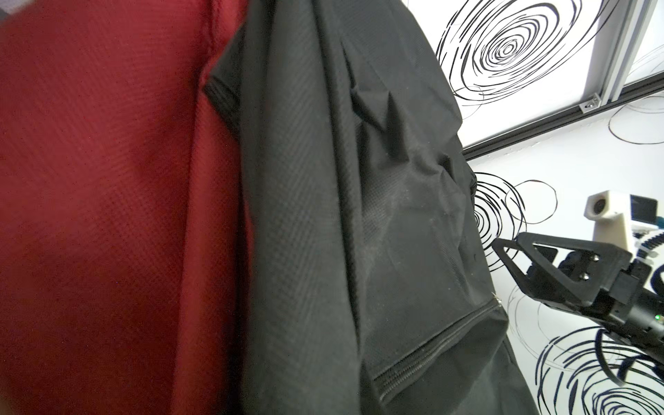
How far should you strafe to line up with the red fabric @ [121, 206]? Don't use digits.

left by six centimetres

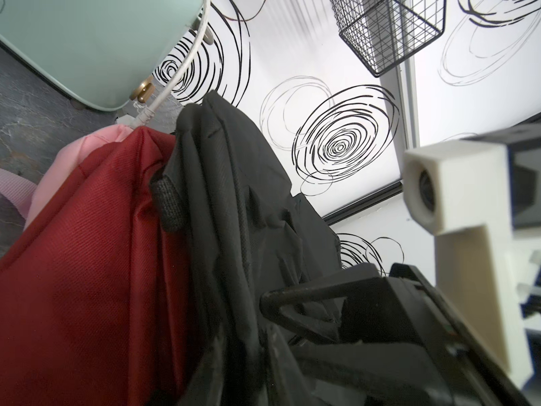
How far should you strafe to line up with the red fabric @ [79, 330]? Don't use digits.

left by seven centimetres

